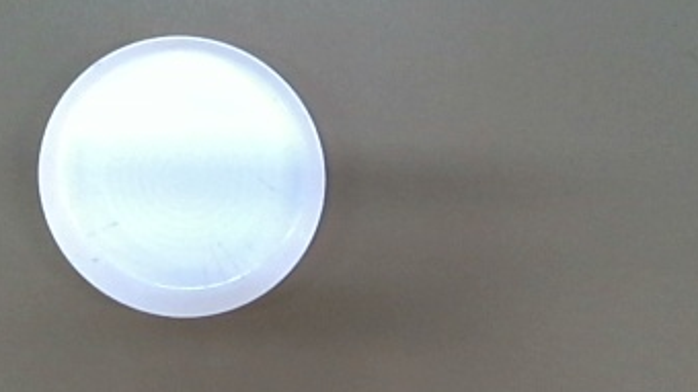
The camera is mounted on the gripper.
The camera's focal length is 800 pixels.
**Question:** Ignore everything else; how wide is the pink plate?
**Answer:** 186 mm

